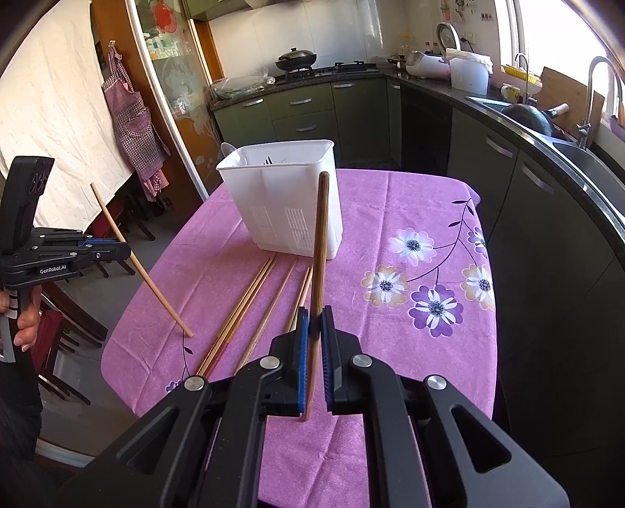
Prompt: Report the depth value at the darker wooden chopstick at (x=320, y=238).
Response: Its depth is about 0.136 metres.

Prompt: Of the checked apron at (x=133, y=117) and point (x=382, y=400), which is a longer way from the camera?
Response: I'd go with the checked apron at (x=133, y=117).

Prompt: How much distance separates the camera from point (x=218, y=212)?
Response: Around 0.502 metres.

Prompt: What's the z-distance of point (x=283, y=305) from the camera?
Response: Its depth is about 0.314 metres.

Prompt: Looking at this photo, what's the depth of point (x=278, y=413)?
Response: Looks like 0.067 metres.

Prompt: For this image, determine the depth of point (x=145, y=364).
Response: Depth: 0.281 metres.

